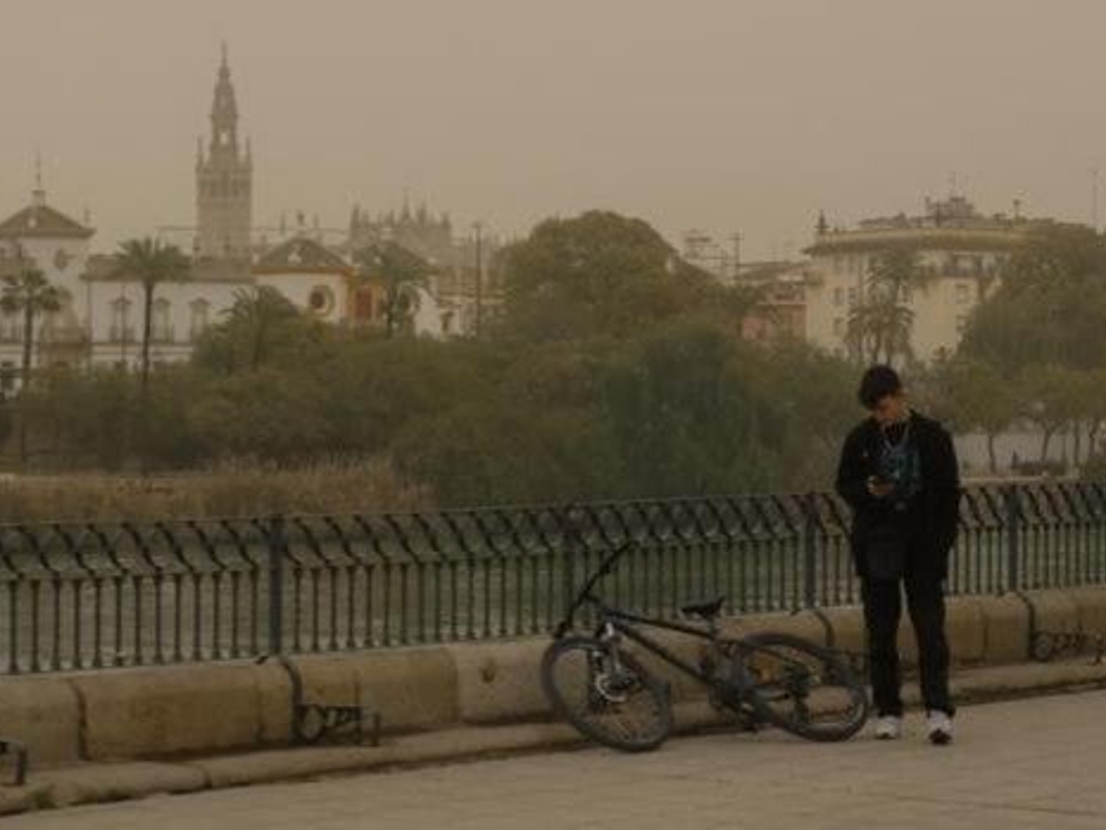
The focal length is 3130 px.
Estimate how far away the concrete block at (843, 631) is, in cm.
1457.0
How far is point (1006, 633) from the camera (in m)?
15.312
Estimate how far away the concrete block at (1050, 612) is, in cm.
1564.8
